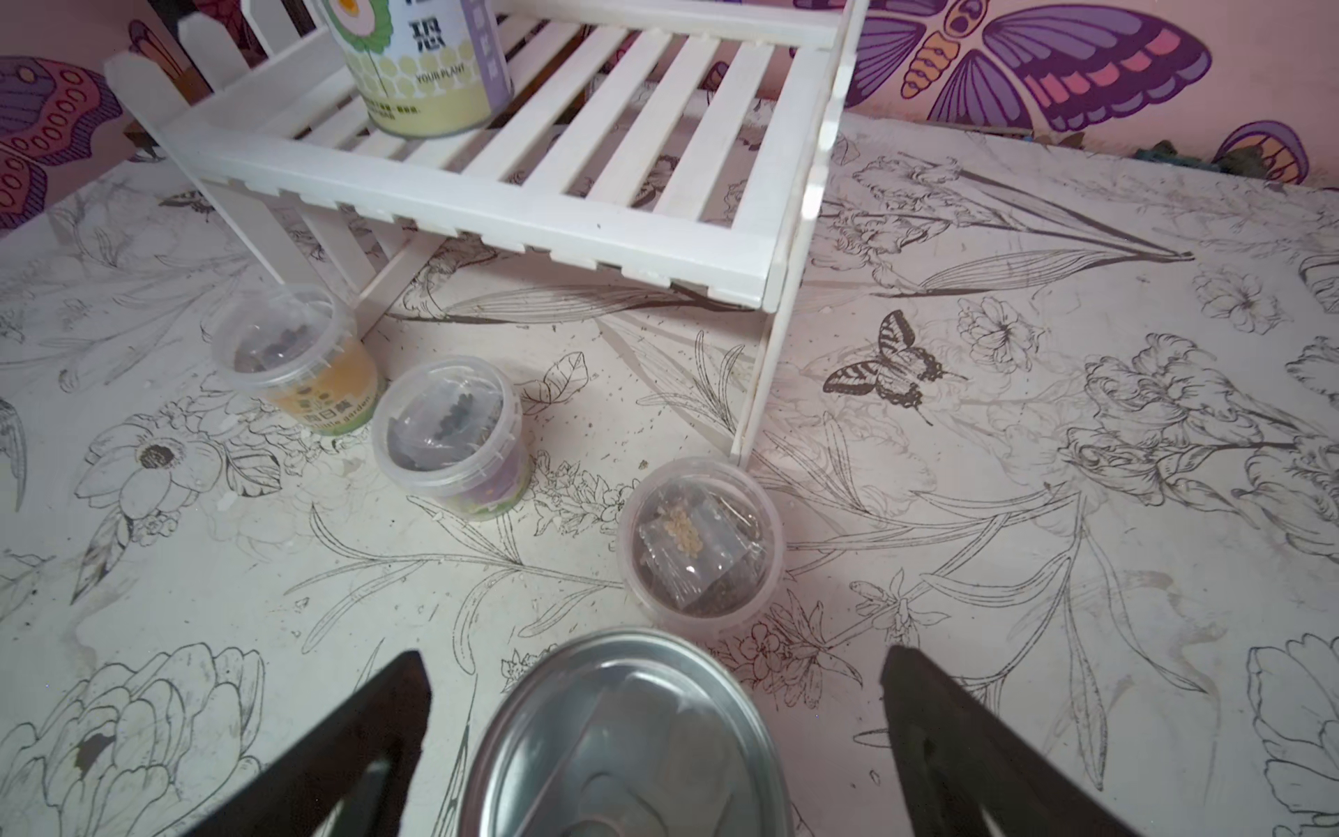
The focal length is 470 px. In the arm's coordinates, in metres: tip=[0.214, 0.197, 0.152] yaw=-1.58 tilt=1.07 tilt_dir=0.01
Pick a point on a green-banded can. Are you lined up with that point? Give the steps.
Green-banded can: at (623, 739)
Where the gripper would land if lowered straight down: (665, 696)
Gap right in the image ~ -0.010 m
Gap up in the image ~ -0.008 m
Image right, in the arm's axes = (cos(yaw), sin(yaw)) = (cos(-1.58), sin(-1.58)) = (-0.009, -1.000)
Image up, in the arm's axes = (-sin(yaw), cos(yaw)) = (1.000, -0.009)
Move = gap right * image right + gap up * image up = -0.010 * (-0.009, -1.000) + (-0.008) * (1.000, -0.009) = (-0.008, 0.010) m
New position = tip + move = (0.214, 0.197) + (-0.008, 0.010) = (0.206, 0.207) m
Distance to move = sqrt((-0.008)**2 + 0.010**2) = 0.013 m
Lined up (within 0.02 m)? 0.013 < 0.02, so yes
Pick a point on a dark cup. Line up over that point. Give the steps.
Dark cup: at (450, 435)
Where the gripper would land if lowered straight down: (665, 696)
Gap right in the image ~ -0.106 m
Gap up in the image ~ 0.108 m
Image right, in the arm's axes = (cos(yaw), sin(yaw)) = (cos(-1.58), sin(-1.58)) = (-0.009, -1.000)
Image up, in the arm's axes = (-sin(yaw), cos(yaw)) = (1.000, -0.009)
Move = gap right * image right + gap up * image up = -0.106 * (-0.009, -1.000) + 0.108 * (1.000, -0.009) = (0.109, 0.105) m
New position = tip + move = (0.214, 0.197) + (0.109, 0.105) = (0.323, 0.302) m
Distance to move = sqrt(0.109**2 + 0.105**2) = 0.151 m
Lined up before moving (within 0.02 m)? 0.151 >= 0.02, so no
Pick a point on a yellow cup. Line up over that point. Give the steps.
Yellow cup: at (298, 363)
Where the gripper would land if lowered straight down: (665, 696)
Gap right in the image ~ -0.194 m
Gap up in the image ~ 0.146 m
Image right, in the arm's axes = (cos(yaw), sin(yaw)) = (cos(-1.58), sin(-1.58)) = (-0.009, -1.000)
Image up, in the arm's axes = (-sin(yaw), cos(yaw)) = (1.000, -0.009)
Move = gap right * image right + gap up * image up = -0.194 * (-0.009, -1.000) + 0.146 * (1.000, -0.009) = (0.148, 0.193) m
New position = tip + move = (0.214, 0.197) + (0.148, 0.193) = (0.362, 0.390) m
Distance to move = sqrt(0.148**2 + 0.193**2) = 0.243 m
Lined up before moving (within 0.02 m)? 0.243 >= 0.02, so no
